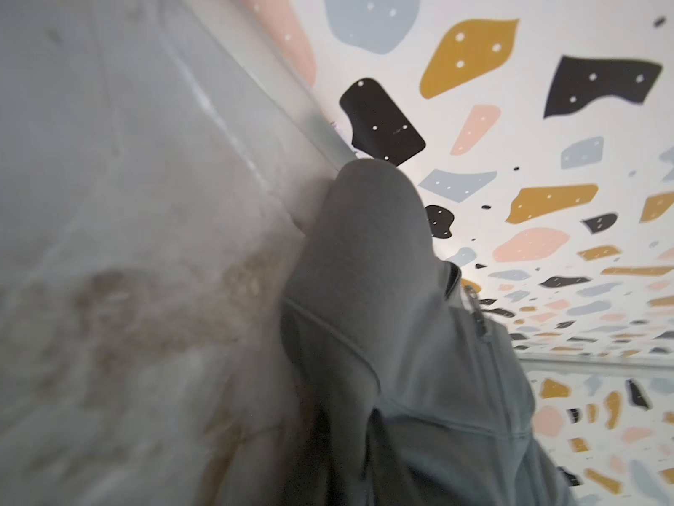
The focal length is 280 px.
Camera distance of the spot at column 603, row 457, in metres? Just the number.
0.489
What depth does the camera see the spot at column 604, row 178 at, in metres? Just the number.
0.182
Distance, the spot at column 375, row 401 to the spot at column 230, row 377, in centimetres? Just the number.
4.3
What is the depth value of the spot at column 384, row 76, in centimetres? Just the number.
13.8
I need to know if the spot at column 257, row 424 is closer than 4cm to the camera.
No.
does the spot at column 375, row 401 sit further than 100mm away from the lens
No.
